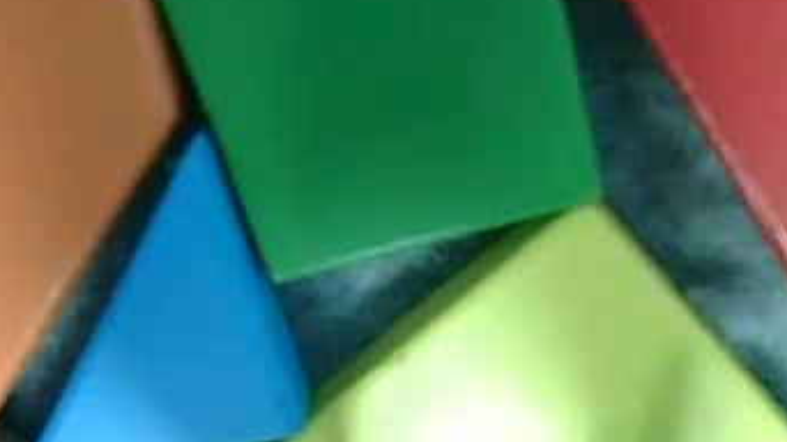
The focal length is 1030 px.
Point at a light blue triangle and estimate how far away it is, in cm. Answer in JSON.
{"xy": [187, 369], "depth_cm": 12.0}
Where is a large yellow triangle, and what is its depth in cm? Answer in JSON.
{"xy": [555, 385], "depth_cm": 12.2}
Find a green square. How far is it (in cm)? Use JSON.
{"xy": [371, 21], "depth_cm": 9.2}
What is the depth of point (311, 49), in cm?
9.4
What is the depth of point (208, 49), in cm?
9.5
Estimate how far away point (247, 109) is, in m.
0.10
